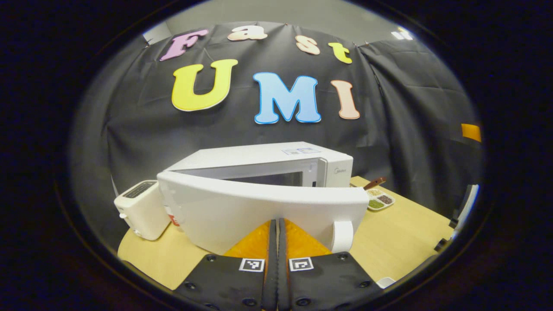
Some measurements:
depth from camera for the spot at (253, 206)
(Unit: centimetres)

Around 14.9cm

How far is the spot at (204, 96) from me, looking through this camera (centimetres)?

Around 51.8cm

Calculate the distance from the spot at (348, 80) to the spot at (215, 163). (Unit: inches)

Around 39.0in

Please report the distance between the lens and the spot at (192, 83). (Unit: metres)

Around 0.486m

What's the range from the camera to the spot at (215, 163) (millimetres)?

Around 259mm

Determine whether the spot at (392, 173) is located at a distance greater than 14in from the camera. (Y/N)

Y

